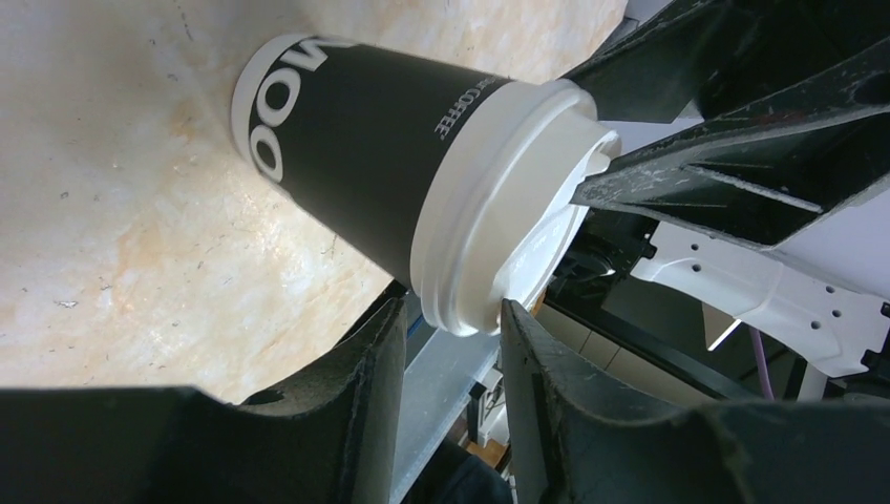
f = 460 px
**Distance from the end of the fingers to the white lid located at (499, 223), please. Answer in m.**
~0.043 m

